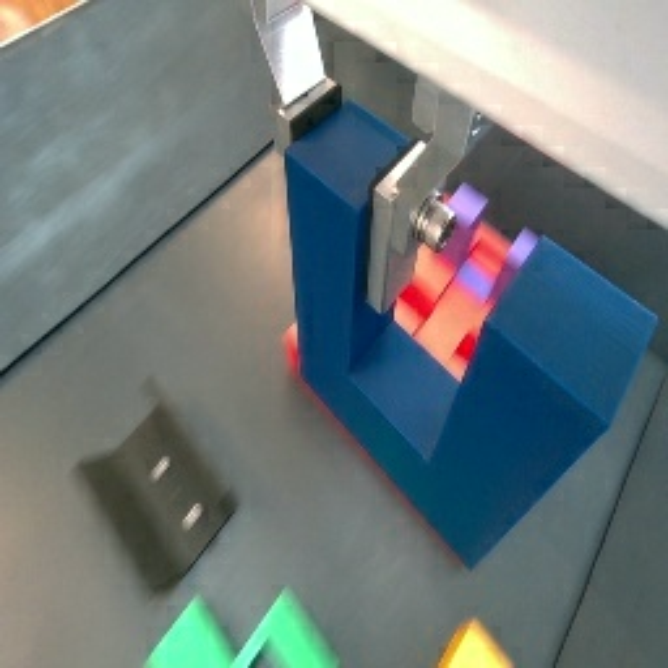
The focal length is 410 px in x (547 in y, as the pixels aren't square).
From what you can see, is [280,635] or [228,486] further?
[228,486]

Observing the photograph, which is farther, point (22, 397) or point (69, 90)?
point (69, 90)

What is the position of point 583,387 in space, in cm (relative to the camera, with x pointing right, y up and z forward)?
(9.6, -1.5, 15.2)

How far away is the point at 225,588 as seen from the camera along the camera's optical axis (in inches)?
14.25

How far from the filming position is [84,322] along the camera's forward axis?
1.541ft

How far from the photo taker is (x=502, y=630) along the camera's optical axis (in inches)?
13.90

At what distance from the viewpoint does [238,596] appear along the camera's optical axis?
14.16 inches

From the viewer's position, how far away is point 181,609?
0.35 m

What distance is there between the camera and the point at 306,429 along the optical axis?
1.390ft

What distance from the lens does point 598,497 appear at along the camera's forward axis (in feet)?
1.32

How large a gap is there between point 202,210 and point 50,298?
0.637 ft

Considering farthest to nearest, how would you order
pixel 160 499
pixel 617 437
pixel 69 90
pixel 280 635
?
pixel 69 90 → pixel 617 437 → pixel 160 499 → pixel 280 635

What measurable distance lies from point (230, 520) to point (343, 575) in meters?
0.11

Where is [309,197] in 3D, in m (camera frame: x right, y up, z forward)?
(-0.009, 0.053, 0.212)

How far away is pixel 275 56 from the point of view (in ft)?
0.61

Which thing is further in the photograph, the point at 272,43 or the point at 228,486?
the point at 228,486

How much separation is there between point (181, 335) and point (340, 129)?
31.7cm

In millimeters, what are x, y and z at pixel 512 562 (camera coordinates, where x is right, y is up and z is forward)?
(173, -160, 375)

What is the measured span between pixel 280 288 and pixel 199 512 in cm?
21.3

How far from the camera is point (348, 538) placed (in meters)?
0.38

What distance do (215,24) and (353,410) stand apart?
1.450 feet

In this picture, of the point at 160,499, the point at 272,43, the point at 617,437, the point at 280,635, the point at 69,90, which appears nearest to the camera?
the point at 272,43

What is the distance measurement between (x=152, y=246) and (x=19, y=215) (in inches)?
5.43
